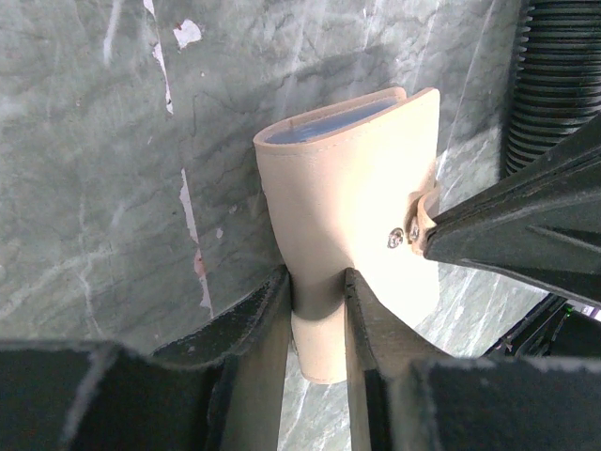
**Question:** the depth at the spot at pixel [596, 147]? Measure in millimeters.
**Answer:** 121 millimeters

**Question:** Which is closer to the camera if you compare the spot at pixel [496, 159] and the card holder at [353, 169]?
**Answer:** The card holder at [353, 169]

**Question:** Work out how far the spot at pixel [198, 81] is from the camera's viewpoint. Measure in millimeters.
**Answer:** 118 millimeters

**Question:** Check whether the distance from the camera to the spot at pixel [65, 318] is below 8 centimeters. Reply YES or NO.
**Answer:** NO

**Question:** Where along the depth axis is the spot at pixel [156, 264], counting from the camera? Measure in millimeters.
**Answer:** 129 millimeters

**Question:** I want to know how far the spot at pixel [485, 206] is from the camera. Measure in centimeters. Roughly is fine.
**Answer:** 14 centimeters

